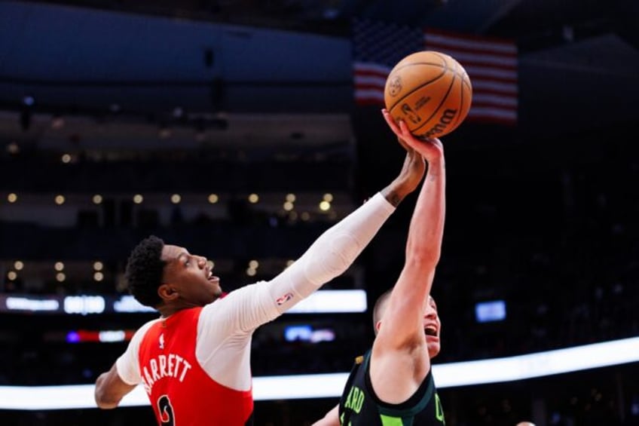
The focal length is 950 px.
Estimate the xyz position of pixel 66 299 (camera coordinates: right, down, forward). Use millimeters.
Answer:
(-6258, 2145, 23500)

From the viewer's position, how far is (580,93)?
78.7 feet

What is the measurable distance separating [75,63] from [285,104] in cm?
579

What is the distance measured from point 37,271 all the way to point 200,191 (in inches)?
210

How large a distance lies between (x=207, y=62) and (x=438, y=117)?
18.2 meters

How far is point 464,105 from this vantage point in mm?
3582

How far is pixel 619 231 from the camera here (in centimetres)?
2181

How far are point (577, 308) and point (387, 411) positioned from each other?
1782 centimetres

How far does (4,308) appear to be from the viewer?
23156 millimetres

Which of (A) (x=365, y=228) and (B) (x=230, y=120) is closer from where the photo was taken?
(A) (x=365, y=228)

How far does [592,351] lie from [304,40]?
8.78 metres

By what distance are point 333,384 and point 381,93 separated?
698 cm

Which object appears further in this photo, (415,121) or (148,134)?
(148,134)

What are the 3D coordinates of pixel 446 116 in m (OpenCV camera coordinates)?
(0.46, -0.35, 3.42)

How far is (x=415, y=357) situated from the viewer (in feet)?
10.1

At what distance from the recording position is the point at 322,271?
319 cm

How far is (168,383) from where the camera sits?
362 centimetres

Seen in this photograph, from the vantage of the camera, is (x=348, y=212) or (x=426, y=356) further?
(x=348, y=212)

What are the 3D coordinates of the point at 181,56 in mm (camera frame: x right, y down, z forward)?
(-3111, -3510, 21359)

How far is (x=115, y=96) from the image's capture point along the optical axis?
23672 millimetres

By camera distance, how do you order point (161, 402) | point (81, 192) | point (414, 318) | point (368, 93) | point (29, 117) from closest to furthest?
1. point (414, 318)
2. point (161, 402)
3. point (368, 93)
4. point (29, 117)
5. point (81, 192)

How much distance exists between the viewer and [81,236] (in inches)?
993

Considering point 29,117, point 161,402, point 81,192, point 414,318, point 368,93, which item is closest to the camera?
point 414,318
